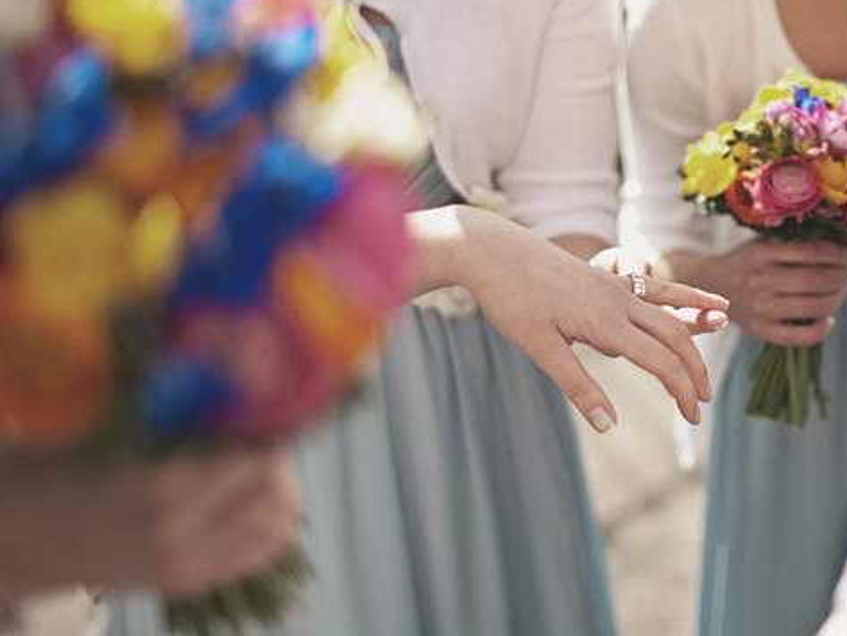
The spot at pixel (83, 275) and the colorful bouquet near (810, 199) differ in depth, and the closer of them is the spot at pixel (83, 275).
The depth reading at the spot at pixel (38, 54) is 1.16 m.
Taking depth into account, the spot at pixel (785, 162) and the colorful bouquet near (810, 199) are 0.03 m apart.
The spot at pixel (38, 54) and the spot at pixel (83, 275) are 0.10 m apart.
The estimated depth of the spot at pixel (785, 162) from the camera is 1.86 m.
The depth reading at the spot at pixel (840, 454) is 2.01 m.
